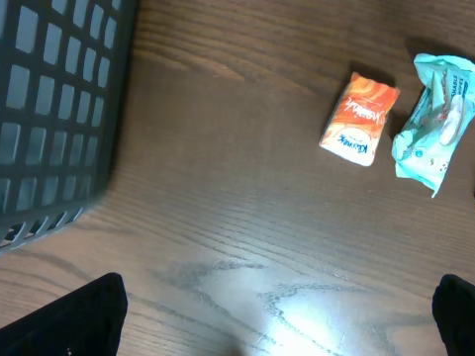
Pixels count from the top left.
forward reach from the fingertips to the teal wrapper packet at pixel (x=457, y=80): 21 cm.
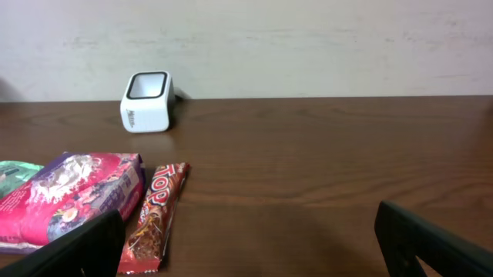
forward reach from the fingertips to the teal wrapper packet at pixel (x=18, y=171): 21 cm.
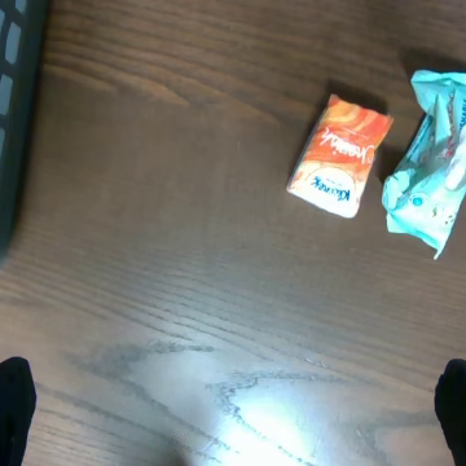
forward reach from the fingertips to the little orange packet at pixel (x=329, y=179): 20 cm.
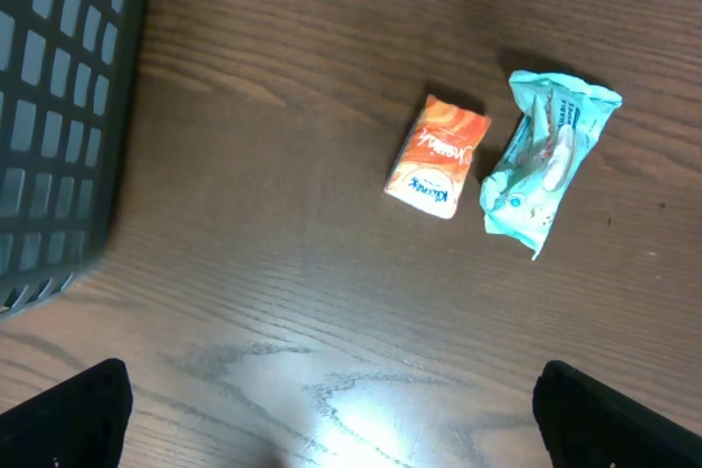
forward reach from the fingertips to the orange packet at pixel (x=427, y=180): 20 cm.
